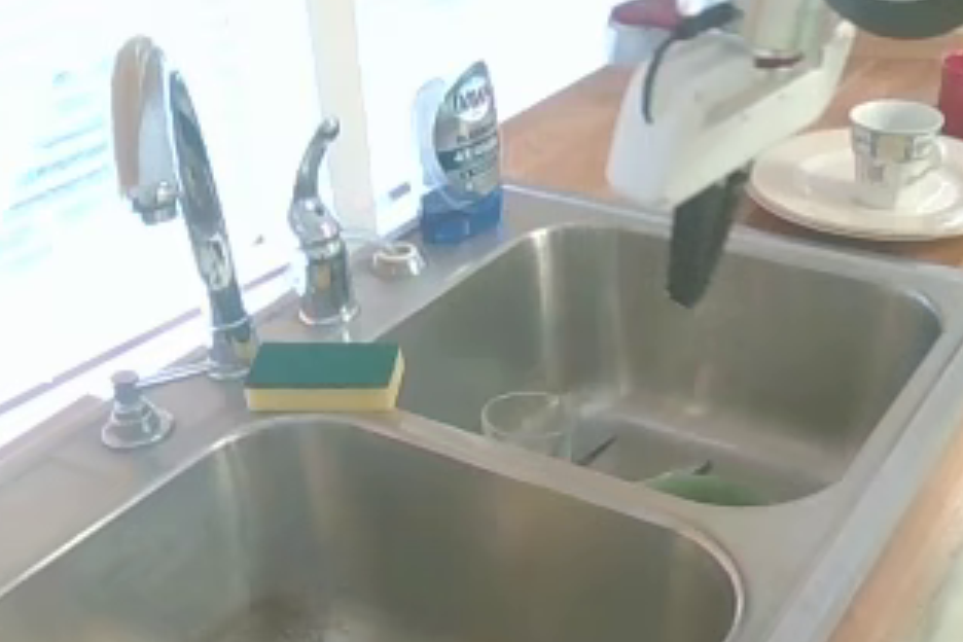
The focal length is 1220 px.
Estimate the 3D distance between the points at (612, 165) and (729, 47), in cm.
8.5
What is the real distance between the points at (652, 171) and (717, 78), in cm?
5.6
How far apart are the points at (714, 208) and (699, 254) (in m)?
0.032
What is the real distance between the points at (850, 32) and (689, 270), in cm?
16.4
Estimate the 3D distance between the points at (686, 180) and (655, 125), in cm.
4.2
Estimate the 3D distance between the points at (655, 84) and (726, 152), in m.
0.085
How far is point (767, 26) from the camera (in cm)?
62.0
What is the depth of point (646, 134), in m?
0.616
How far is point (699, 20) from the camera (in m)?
0.608
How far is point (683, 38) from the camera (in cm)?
59.5
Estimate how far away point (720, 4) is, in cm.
62.1
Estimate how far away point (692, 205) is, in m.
0.711
